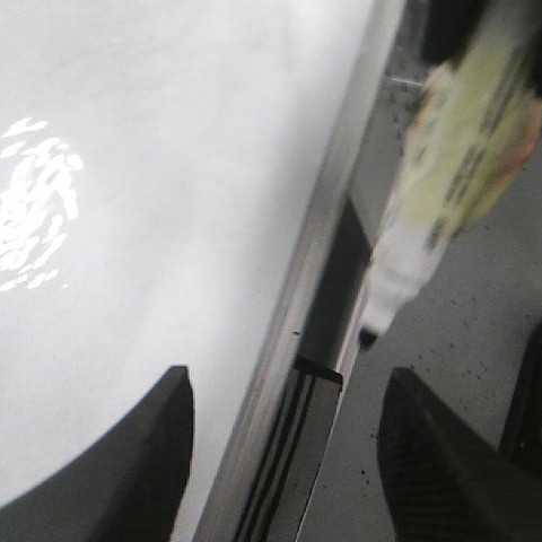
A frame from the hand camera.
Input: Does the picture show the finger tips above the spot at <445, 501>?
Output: yes
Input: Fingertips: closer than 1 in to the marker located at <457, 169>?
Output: no
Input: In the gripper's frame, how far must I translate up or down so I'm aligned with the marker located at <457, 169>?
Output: 1.8 in up
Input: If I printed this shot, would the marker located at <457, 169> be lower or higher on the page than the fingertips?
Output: higher
